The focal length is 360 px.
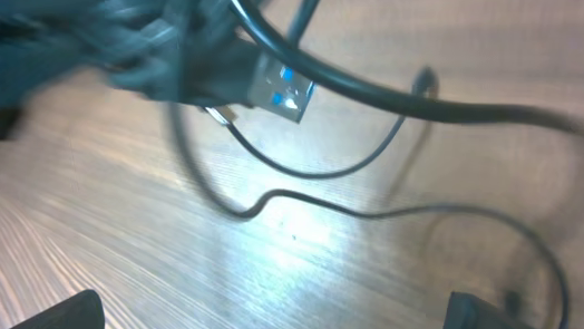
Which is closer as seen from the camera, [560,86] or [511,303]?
[511,303]

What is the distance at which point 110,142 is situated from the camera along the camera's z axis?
0.483 meters

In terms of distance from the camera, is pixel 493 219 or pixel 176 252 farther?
pixel 176 252

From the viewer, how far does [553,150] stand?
222mm

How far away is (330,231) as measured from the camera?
0.265m

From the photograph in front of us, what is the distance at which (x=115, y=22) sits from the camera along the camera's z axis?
0.345ft

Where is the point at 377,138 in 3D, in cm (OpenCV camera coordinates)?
(6.6, -2.0, 28.5)

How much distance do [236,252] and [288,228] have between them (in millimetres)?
49

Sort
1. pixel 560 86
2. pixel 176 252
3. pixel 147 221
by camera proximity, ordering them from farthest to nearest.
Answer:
pixel 147 221 → pixel 176 252 → pixel 560 86

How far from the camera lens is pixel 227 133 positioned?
14.73 inches

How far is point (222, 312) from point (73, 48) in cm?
22.6

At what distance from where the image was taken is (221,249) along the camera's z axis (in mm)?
304

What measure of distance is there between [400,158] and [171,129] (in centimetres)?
27.7

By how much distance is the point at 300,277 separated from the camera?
0.846 ft

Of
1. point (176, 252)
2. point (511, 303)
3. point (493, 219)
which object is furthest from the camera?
point (176, 252)

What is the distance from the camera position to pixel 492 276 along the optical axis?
0.205 metres

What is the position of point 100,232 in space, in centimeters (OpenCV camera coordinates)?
(-21.6, 7.7, 39.7)

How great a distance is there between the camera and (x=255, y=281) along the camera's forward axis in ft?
0.898

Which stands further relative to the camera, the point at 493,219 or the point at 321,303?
the point at 321,303

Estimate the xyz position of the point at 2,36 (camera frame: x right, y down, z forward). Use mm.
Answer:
(-80, -36, 98)

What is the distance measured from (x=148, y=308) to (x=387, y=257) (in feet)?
0.702

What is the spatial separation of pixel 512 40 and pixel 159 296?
349mm

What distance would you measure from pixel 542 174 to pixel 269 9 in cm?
35.1
